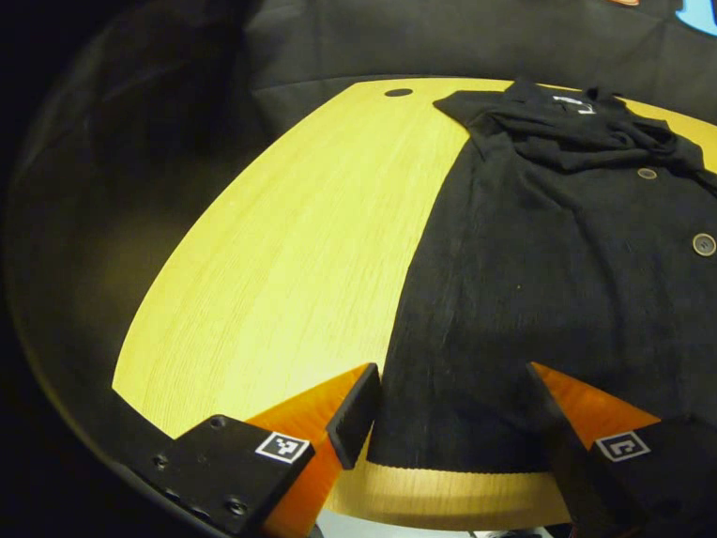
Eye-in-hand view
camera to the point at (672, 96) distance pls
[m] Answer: Looks like 0.288 m.
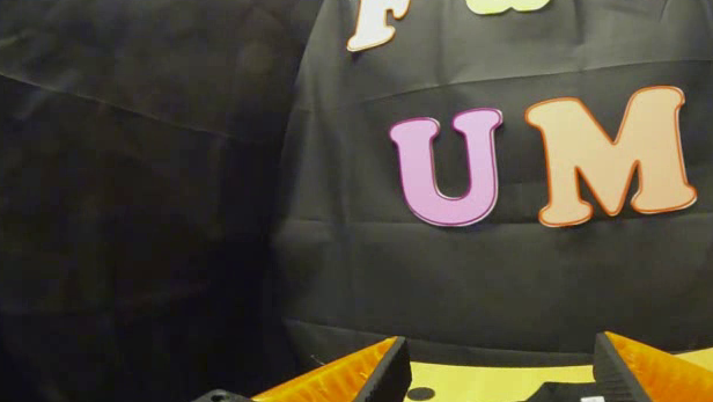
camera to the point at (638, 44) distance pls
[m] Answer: Looks like 0.510 m.
